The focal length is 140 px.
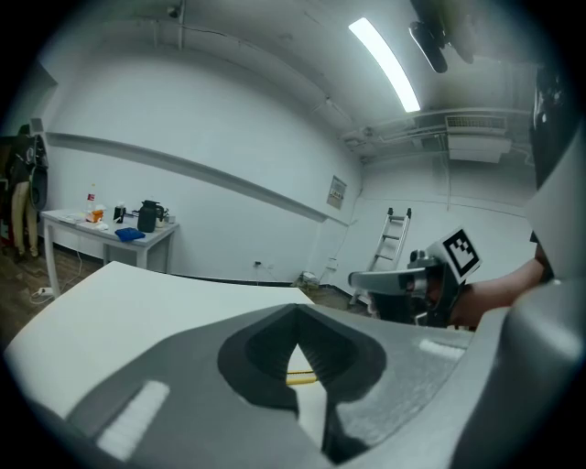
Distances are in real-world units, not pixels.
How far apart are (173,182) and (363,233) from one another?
10.231 ft

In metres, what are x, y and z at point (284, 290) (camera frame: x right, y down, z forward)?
(-0.044, 0.261, 0.612)

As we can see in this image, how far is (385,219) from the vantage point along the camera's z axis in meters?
2.27

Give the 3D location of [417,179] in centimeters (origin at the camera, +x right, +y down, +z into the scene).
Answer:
(217.2, -98.1, 186.2)

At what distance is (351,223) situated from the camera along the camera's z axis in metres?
2.83

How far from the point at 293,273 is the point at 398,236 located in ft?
6.34

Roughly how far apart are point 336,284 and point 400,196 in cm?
214.2

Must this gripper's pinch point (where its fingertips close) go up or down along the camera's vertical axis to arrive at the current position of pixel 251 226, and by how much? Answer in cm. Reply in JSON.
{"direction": "up", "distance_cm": 16.1}

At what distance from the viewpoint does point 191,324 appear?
0.26 meters

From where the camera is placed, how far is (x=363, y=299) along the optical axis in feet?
7.35

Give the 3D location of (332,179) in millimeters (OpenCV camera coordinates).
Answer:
(708, -1012, 2364)

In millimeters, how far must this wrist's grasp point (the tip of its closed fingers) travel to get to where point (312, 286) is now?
2031

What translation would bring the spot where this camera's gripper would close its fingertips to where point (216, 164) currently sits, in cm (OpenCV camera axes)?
(-91.8, -88.1, 129.1)

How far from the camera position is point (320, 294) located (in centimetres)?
239.1

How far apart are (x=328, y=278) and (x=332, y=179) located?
2020 millimetres

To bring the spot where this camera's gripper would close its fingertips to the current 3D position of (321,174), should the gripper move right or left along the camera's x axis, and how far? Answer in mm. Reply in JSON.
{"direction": "right", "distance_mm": 467}

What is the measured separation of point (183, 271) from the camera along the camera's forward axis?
1.46m

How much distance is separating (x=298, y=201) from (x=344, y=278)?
1796mm

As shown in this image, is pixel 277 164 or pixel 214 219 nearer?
pixel 214 219

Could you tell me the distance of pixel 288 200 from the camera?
205.2cm

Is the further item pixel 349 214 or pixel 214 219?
pixel 349 214

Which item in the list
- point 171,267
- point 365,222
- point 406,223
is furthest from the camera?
point 365,222

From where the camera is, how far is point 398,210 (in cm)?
209.5

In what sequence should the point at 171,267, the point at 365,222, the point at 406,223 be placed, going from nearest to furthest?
the point at 171,267, the point at 406,223, the point at 365,222

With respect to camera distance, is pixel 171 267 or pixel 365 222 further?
pixel 365 222

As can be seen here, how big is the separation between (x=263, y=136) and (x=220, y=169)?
73.4 centimetres

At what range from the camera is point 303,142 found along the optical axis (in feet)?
6.27
